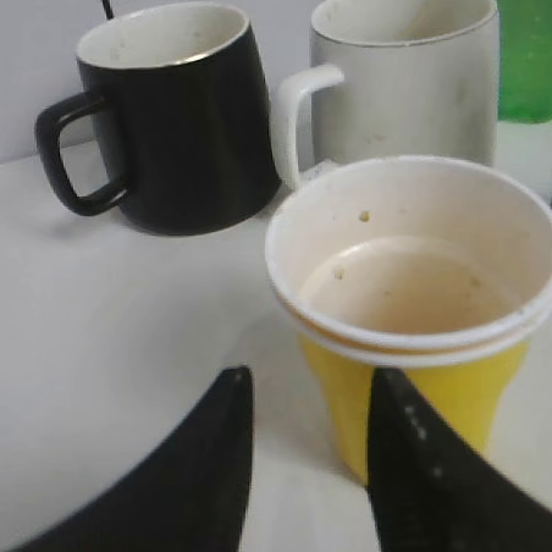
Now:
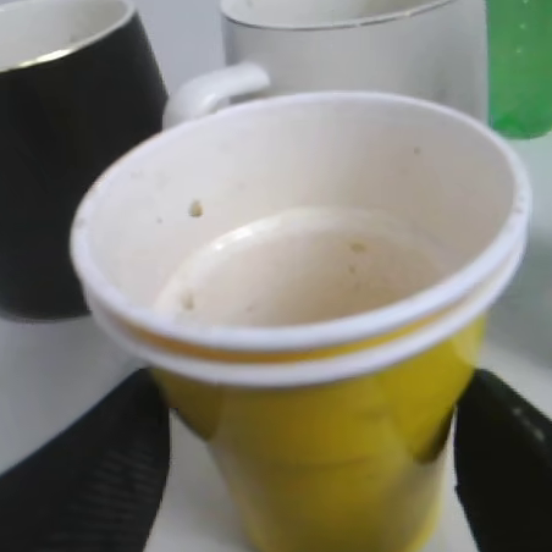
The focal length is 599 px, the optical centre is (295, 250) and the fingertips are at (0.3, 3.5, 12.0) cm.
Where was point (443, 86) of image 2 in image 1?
[464, 89]
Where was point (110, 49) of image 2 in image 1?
[232, 51]
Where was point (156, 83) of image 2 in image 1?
[260, 74]
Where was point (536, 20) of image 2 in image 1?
[545, 33]
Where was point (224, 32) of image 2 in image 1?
[311, 40]
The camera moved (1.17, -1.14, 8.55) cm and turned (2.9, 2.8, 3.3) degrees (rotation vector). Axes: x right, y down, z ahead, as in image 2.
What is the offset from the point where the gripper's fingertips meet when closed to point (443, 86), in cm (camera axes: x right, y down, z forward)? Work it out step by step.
In image 1: (464, 89)
Lens distortion: small
Corrected for the turn = (464, 89) rotated by (-2.9, -2.8, -3.3) degrees = (423, 114)
Disparity in y = 114 - 86 = 28 px
Pixels from centre = 114 - 250 = -136 px
Depth = (focal length * move down - pixels from centre * move ahead) / disparity = (599 * (-1.14) - (-136) * 8.55) / 28 = (-682.86 - (-1162.8)) / 28 = 479.94 / 28 = 17.1 cm
Right of the camera = (x - centre x) * depth / focal length = (443 - 295) * 17.1 / 599 = 4.2 cm
Down from the camera = (y - centre y) * depth / focal length = (86 - 250) * 17.1 / 599 = -4.7 cm
From the fingertips = (right, down, depth) - fingertips = (4.2, -4.7, 17.1) - (0.3, 3.5, 12.0) = (3.9, -8.2, 5.1) cm
Would the fingertips close on that exact spot? no
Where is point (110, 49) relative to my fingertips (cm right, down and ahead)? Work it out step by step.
In image 1: (232, 51)
Lens distortion: small
Corrected for the turn = (232, 51) rotated by (-2.9, -2.8, -3.3) degrees = (193, 88)
Disparity in x = 193 - 110 = 83 px
Pixels from centre = 193 - 295 = -102 px
Depth = (focal length * move right - pixels from centre * move ahead) / disparity = (599 * 1.17 - (-102) * 8.55) / 83 = (700.83 - (-872.1)) / 83 = 1572.93 / 83 = 19.0 cm
Right of the camera = (x - centre x) * depth / focal length = (110 - 295) * 19.0 / 599 = -5.9 cm
Down from the camera = (y - centre y) * depth / focal length = (49 - 250) * 19.0 / 599 = -6.4 cm
From the fingertips = (right, down, depth) - fingertips = (-5.9, -6.4, 19.0) - (0.3, 3.5, 12.0) = (-6.2, -9.9, 7.0) cm
Would the fingertips close on that exact spot? no
